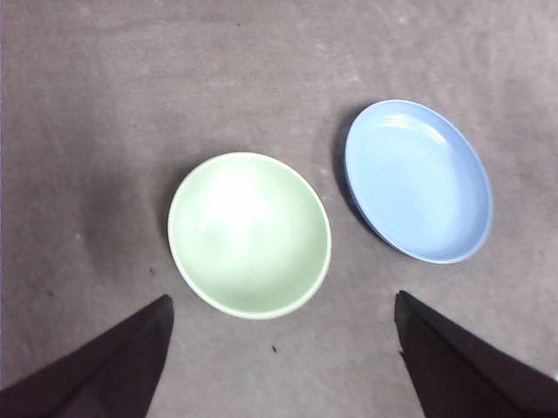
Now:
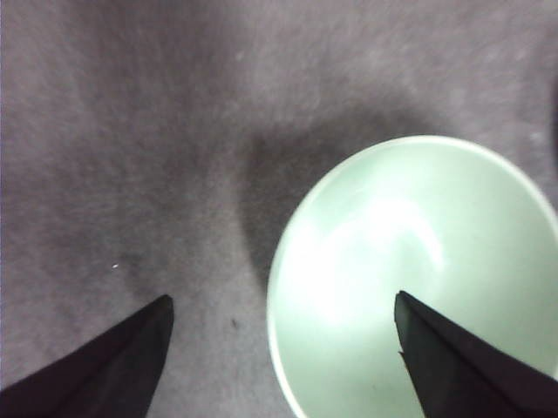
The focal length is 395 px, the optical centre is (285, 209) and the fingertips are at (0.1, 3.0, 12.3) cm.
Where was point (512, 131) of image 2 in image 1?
[309, 169]
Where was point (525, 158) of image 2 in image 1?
[318, 182]
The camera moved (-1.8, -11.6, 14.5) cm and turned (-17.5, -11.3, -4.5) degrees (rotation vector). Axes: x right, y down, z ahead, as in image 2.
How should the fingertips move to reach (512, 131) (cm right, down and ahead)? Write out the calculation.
In image 1: (309, 169)
Lens distortion: small
With the camera's turn undone = (309, 169) rotated by (17.5, 11.3, 4.5) degrees = (404, 41)
Shift in x = 404 - 512 = -108 px
Pixels from centre = 404 - 285 = 119 px
Depth = (focal length * move right - pixels from centre * move ahead) / shift = (395 * (-1.8) - 119 * 14.5) / (-108) = (-711 - 1725.5) / (-108) = -2436.5 / (-108) = 22.6 cm
Right of the camera = (x - centre x) * depth / focal length = (512 - 285) * 22.6 / 395 = 13.0 cm
Down from the camera = (y - centre y) * depth / focal length = (131 - 209) * 22.6 / 395 = -4.5 cm
From the fingertips = (right, down, depth) - fingertips = (13.0, -4.5, 22.6) - (0.1, 3.0, 12.3) = (12.9, -7.5, 10.3) cm
Between the fingers? no
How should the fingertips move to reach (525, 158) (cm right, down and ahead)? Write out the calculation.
In image 1: (318, 182)
Lens distortion: small
With the camera's turn undone = (318, 182) rotated by (17.5, 11.3, 4.5) degrees = (412, 57)
Shift in x = 412 - 525 = -113 px
Pixels from centre = 412 - 285 = 127 px
Depth = (focal length * move right - pixels from centre * move ahead) / shift = (395 * (-1.8) - 127 * 14.5) / (-113) = (-711 - 1841.5) / (-113) = -2552.5 / (-113) = 22.6 cm
Right of the camera = (x - centre x) * depth / focal length = (525 - 285) * 22.6 / 395 = 13.7 cm
Down from the camera = (y - centre y) * depth / focal length = (158 - 209) * 22.6 / 395 = -2.9 cm
From the fingertips = (right, down, depth) - fingertips = (13.7, -2.9, 22.6) - (0.1, 3.0, 12.3) = (13.6, -5.9, 10.3) cm
Between the fingers? no
